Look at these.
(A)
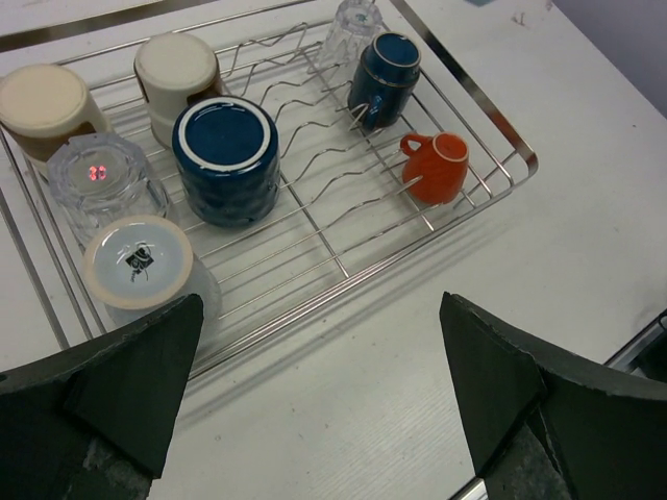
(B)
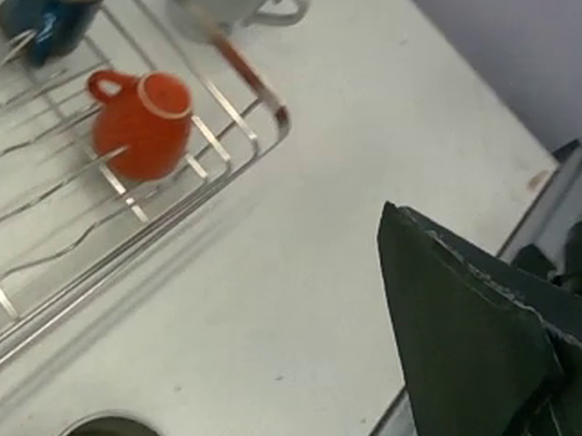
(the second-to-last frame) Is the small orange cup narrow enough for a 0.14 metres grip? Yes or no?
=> Yes
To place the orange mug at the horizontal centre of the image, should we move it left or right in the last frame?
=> Right
